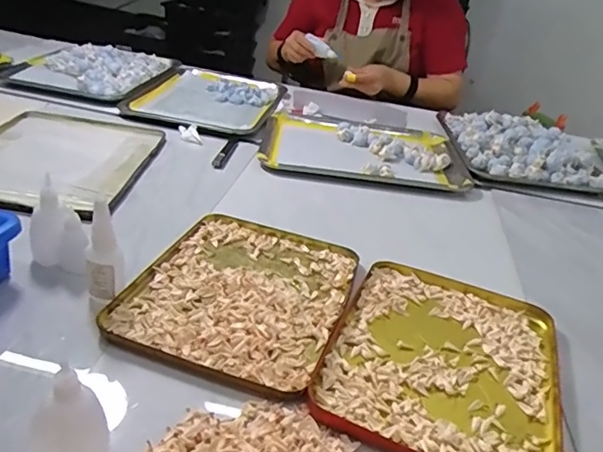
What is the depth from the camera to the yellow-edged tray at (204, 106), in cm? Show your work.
Opposite edges: (123, 102), (260, 127)
Physical span across the line of sight: about 28.2 cm
Span in the image = sqrt((260 - 123)^2 + (127 - 102)^2) = 139 px
Focal length: about 530 px
Distance from the camera = focal length * physical span / span in the image = 530 * 28.2 / 139 = 107.5 cm
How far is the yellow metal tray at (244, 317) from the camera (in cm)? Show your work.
Opposite edges: (98, 313), (308, 383)
Physical span across the line of sight: about 23.1 cm
Span in the image = sqrt((308 - 98)^2 + (383 - 313)^2) = 221 px
Distance from the camera = focal length * physical span / span in the image = 530 * 23.1 / 221 = 55.4 cm
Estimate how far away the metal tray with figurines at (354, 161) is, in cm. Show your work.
Opposite edges: (260, 147), (468, 174)
Physical span across the line of sight: about 37.6 cm
Span in the image = sqrt((468 - 260)^2 + (174 - 147)^2) = 210 px
Distance from the camera = focal length * physical span / span in the image = 530 * 37.6 / 210 = 94.9 cm
